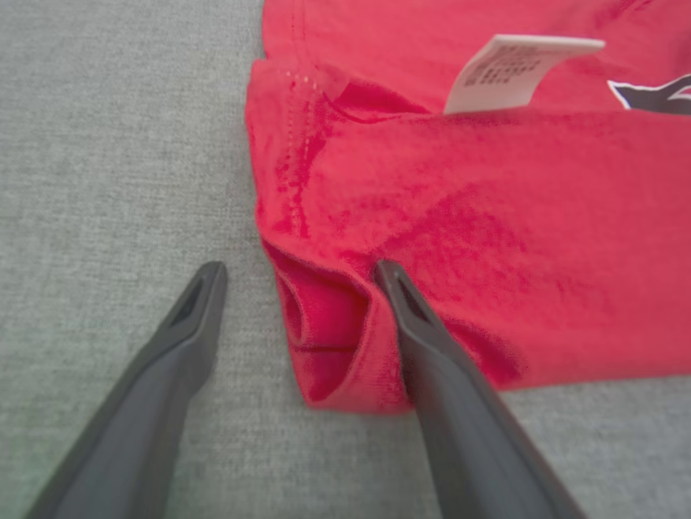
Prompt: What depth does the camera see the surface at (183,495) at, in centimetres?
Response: ~7.5 centimetres

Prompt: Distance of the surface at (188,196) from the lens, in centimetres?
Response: ~10.6 centimetres

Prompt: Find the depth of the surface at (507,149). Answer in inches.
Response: ~4.7 inches

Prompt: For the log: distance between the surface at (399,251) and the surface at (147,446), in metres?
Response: ~0.072 metres

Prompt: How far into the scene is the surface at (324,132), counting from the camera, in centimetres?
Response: ~11.8 centimetres

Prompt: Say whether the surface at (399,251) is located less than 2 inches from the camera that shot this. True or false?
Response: false

